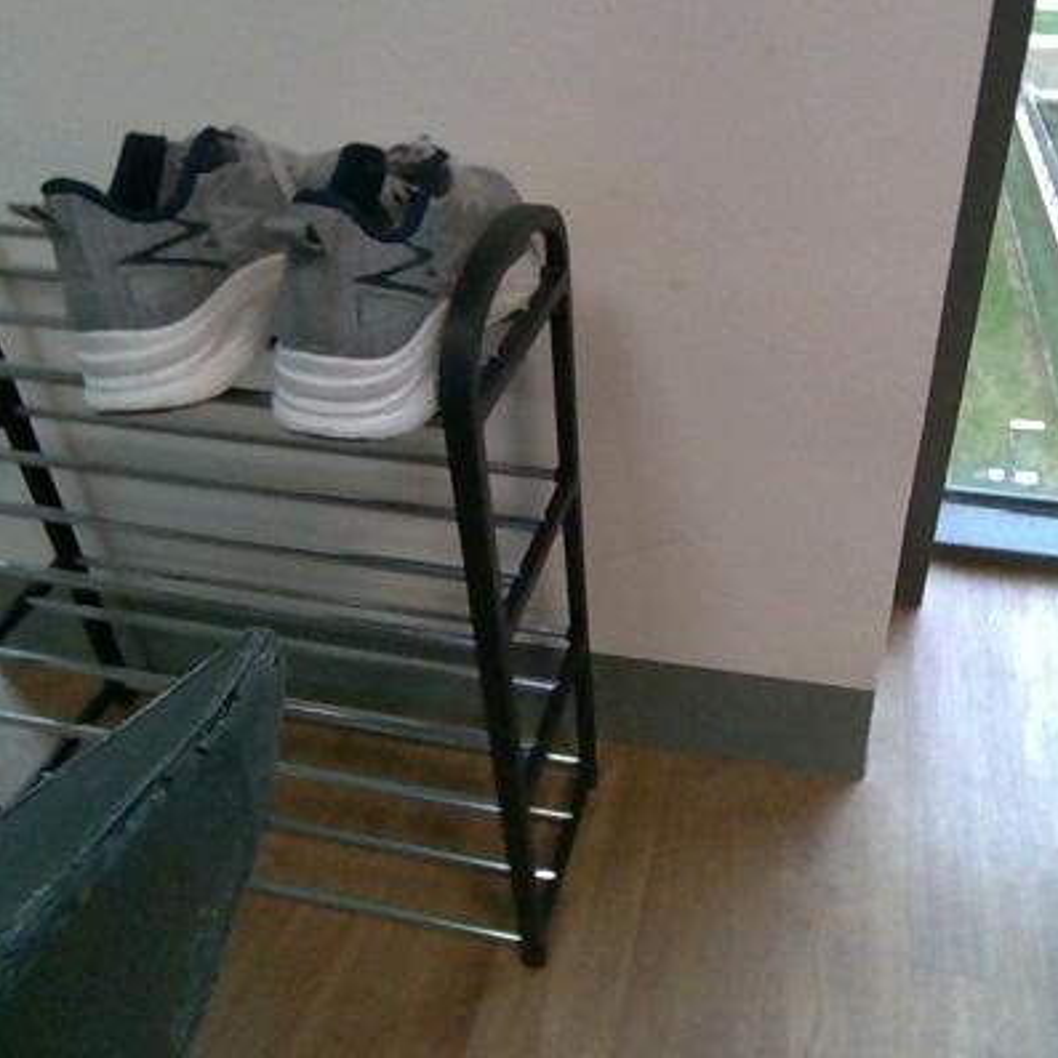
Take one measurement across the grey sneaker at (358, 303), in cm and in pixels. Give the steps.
Real size ≈ 16.4 cm
Endpoints: (307, 432), (423, 140)
Size in pixels = √((423 - 307)² + (432 - 140)²) = 314 px
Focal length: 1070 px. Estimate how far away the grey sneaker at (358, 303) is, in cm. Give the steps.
Depth = focal length × real size / size in pixels = 1070 × 16.4 / 314 = 55.9 cm
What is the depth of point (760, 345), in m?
0.69
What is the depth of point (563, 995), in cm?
81.0
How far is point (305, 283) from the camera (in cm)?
52.6
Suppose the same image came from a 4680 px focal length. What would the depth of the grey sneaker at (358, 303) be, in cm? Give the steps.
Depth = focal length × real size / size in pixels = 4680 × 16.4 / 314 = 244.4 cm
